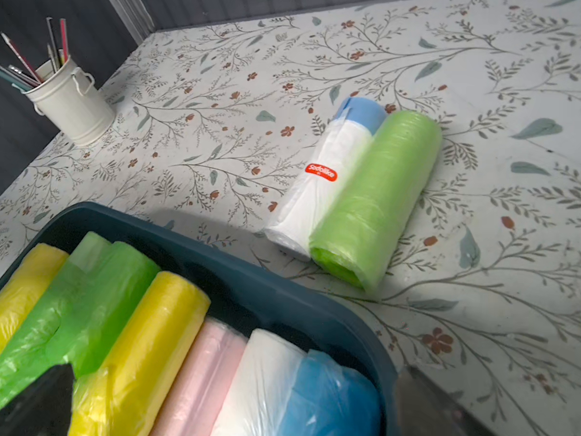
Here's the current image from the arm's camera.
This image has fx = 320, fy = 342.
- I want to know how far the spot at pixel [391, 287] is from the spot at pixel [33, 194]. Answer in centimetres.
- The vector from the spot at pixel [391, 287] to the spot at pixel [33, 194] has a length of 57.1 centimetres.
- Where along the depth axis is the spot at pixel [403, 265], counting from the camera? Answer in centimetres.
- Relative to the camera, the spot at pixel [403, 265] sits at a depth of 26.2 centimetres.
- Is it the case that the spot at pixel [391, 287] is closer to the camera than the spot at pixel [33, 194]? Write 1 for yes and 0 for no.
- 1
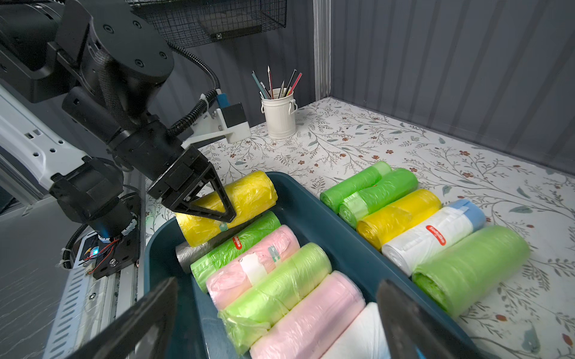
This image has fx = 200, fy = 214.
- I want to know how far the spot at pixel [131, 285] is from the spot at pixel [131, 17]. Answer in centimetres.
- The vector from the spot at pixel [131, 285] to the spot at pixel [131, 17] has a length of 35.2 centimetres.
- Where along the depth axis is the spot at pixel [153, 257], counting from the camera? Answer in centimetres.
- Relative to the camera, the spot at pixel [153, 257] sits at a depth of 28.1 centimetres.
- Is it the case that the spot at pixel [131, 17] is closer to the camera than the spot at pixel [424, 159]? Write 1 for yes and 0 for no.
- 1
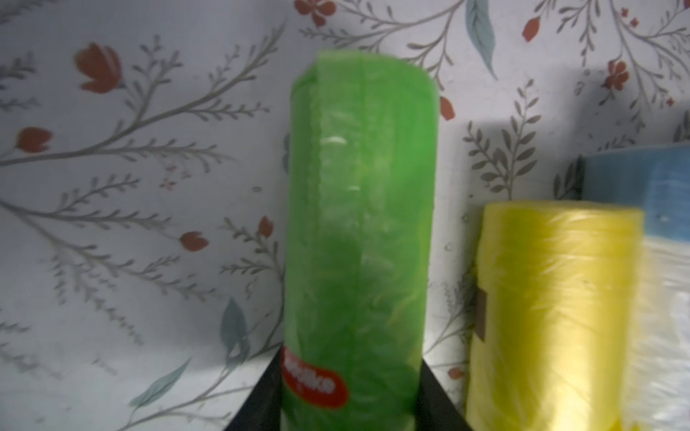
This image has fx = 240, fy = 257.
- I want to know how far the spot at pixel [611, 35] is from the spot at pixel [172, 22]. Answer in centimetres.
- The vector from the spot at pixel [611, 35] to the spot at pixel [172, 22] has a length of 17.9 centimetres.
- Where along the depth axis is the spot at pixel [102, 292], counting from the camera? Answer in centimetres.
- Relative to the camera, the spot at pixel [102, 292] sits at a depth of 9.1 centimetres.
